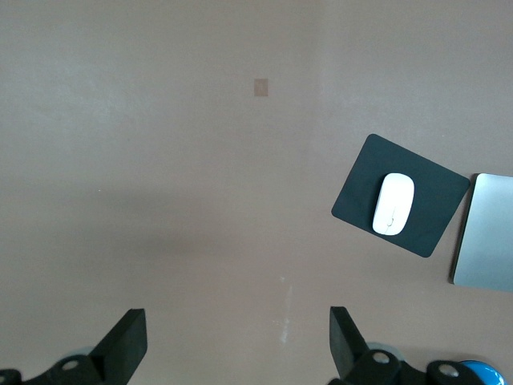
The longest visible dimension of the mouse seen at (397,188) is 11.2 cm.
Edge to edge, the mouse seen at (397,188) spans 6.0 cm.
